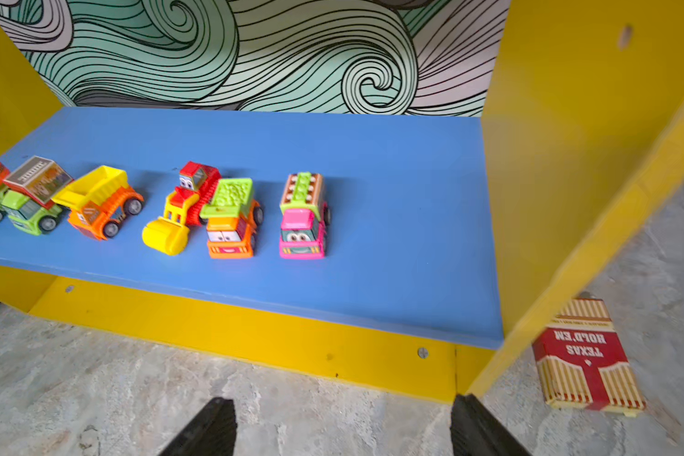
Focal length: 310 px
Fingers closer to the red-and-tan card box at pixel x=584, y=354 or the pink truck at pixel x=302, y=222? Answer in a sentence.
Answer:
Closer one's the pink truck.
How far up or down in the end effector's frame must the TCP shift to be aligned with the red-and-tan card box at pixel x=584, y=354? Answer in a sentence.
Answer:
Move the gripper 12.1 cm down.
